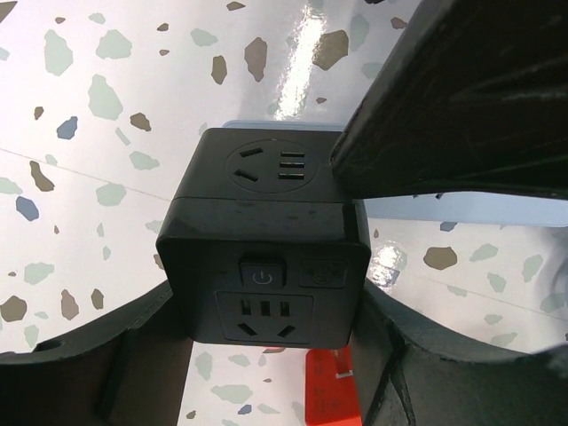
Input: Give the straight-line distance between the black plug cube and the tool tip. Give it in meters.
Output: 0.059 metres.
